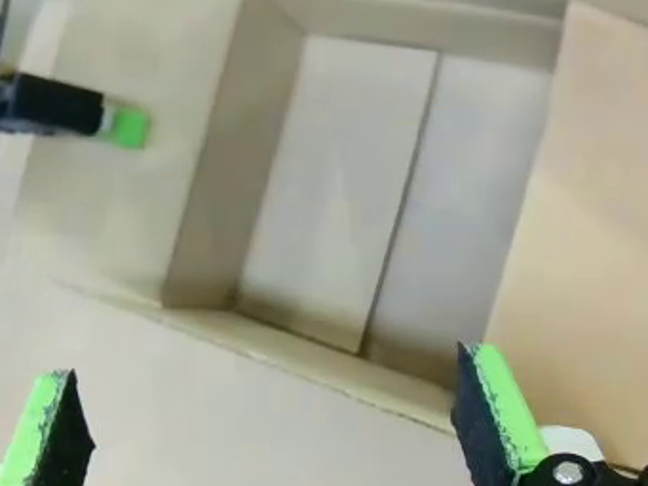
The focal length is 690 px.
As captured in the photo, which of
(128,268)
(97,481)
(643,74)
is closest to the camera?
(643,74)

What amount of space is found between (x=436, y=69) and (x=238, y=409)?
32.3 cm

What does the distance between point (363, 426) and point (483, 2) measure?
1.063 ft

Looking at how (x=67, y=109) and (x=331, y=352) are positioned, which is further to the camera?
(x=331, y=352)

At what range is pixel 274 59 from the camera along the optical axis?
54.5 cm

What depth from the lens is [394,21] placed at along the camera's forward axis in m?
0.491

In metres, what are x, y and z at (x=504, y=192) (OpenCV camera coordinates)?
(0.136, -0.037, 0.509)

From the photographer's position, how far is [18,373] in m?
0.677

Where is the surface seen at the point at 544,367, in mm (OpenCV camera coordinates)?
(127, 71, 382)

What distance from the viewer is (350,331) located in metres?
0.533

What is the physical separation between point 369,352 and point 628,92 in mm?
275

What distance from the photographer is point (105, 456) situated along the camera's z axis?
0.622 m

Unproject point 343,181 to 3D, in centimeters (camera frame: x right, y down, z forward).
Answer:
(1.5, -4.9, 55.0)

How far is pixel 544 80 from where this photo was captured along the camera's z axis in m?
0.504

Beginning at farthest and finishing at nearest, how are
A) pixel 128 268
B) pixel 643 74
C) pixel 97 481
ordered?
1. pixel 97 481
2. pixel 128 268
3. pixel 643 74

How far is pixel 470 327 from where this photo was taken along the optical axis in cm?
50.6

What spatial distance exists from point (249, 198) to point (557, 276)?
0.273m

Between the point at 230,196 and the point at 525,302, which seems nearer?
the point at 525,302

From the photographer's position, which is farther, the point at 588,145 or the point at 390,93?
the point at 390,93

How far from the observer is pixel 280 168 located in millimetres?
580

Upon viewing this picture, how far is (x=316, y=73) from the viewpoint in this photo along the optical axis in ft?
1.880

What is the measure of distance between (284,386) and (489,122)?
0.872 ft

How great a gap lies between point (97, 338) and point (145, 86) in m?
0.291
